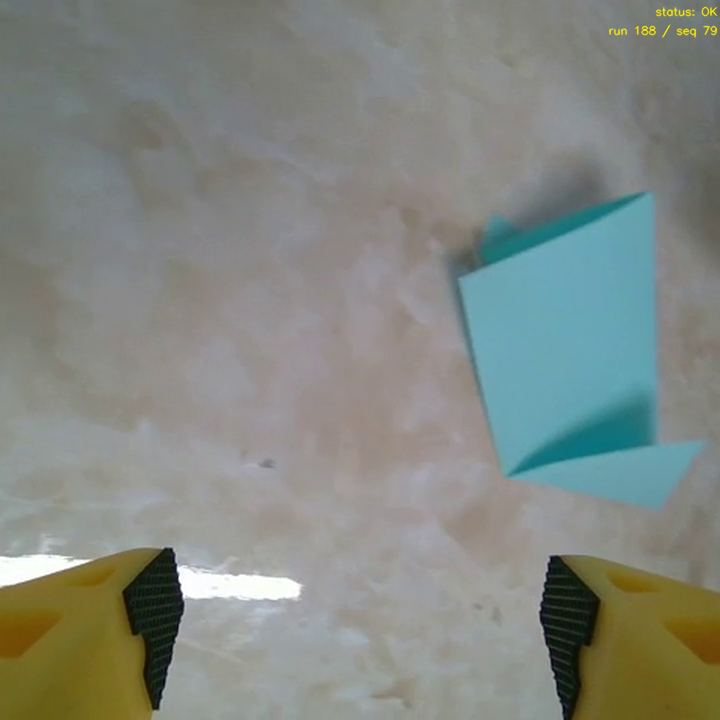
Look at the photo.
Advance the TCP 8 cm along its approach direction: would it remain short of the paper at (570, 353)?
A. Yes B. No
A.
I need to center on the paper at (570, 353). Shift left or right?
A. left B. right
B.
